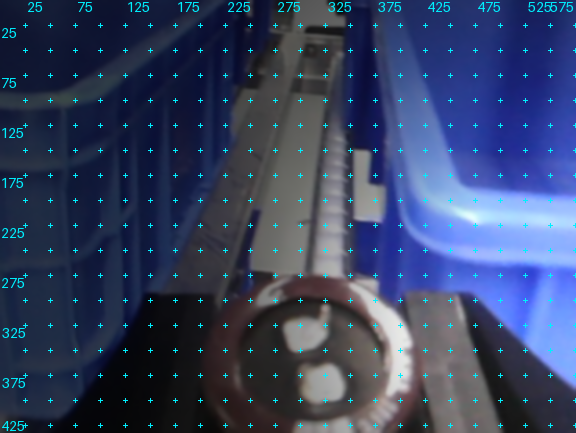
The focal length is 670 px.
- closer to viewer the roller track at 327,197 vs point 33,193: Point 33,193
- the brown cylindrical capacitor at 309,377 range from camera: 3 inches
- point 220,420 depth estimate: 3 inches
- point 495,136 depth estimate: 26 inches
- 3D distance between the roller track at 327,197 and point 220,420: 20 inches
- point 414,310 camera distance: 4 inches
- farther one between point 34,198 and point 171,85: Point 171,85
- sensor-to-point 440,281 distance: 9 inches
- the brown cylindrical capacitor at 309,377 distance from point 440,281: 6 inches
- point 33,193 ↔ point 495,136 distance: 19 inches
